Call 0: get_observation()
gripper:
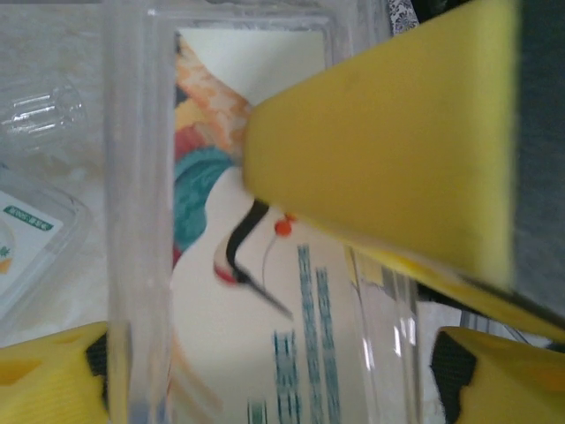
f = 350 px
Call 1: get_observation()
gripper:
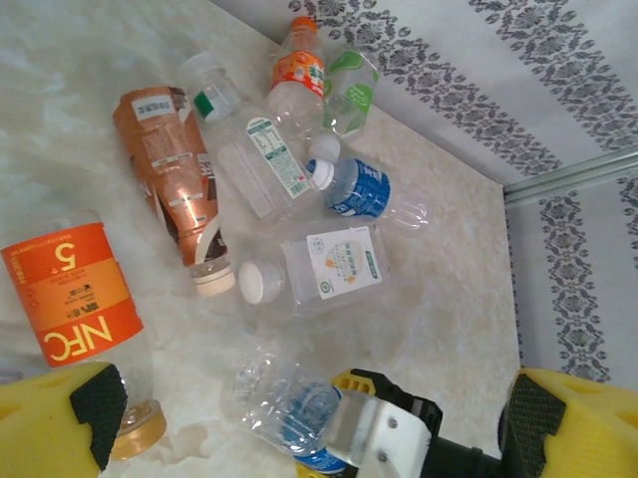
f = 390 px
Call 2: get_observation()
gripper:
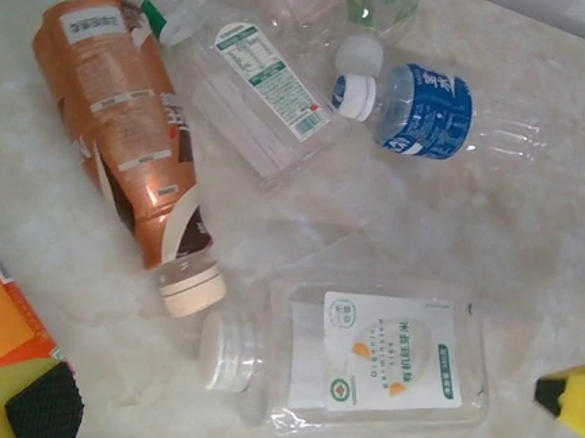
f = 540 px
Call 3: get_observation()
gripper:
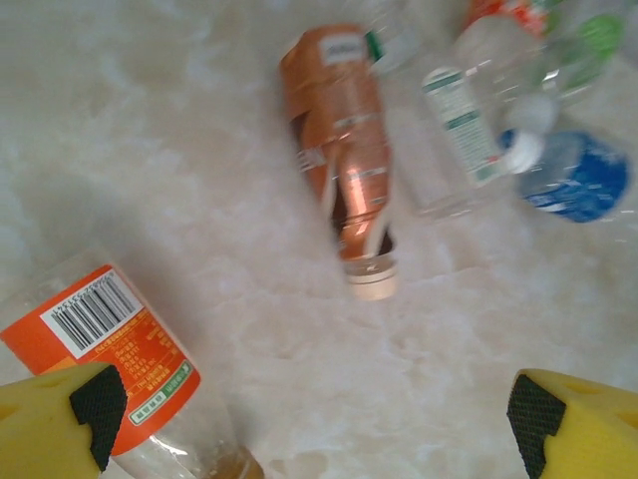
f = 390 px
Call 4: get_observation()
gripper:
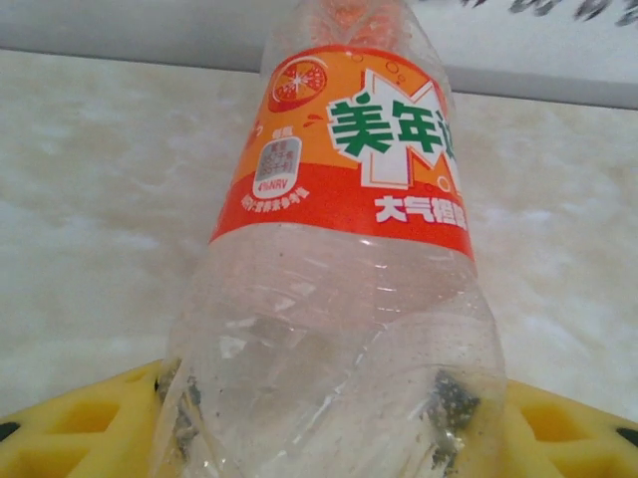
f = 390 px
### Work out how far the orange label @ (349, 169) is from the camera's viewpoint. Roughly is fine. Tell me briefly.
Roughly 6 cm from the viewpoint.

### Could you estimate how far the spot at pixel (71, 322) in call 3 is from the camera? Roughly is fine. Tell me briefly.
Looks like 17 cm.

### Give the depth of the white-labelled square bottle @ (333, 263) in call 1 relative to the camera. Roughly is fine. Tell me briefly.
37 cm.

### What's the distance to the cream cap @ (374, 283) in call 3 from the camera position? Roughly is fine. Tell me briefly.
It's 25 cm away.

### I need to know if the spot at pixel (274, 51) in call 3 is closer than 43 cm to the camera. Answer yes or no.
Yes

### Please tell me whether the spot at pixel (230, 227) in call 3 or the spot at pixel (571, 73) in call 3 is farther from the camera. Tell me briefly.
It would be the spot at pixel (571, 73) in call 3.

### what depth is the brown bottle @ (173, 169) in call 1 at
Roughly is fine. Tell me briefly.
Somewhere near 29 cm.

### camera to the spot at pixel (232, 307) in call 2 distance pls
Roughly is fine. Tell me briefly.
Around 31 cm.

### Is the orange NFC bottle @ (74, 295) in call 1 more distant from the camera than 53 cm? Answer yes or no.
No

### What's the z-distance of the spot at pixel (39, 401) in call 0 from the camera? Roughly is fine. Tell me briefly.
Maybe 6 cm.

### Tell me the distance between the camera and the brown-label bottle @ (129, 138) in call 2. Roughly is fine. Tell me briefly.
Close to 26 cm.

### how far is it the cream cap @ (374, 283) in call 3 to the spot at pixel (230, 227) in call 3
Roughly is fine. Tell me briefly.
About 10 cm apart.

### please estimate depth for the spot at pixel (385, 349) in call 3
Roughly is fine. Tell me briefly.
Roughly 28 cm from the viewpoint.

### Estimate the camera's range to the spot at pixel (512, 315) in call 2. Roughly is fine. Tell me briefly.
It's about 40 cm away.

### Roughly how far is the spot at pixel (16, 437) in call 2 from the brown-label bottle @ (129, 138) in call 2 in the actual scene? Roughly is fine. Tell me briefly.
It comes to 20 cm.

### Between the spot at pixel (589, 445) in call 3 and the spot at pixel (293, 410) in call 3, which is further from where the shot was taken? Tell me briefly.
That's the spot at pixel (293, 410) in call 3.

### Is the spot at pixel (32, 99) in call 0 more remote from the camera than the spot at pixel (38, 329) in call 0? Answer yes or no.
Yes

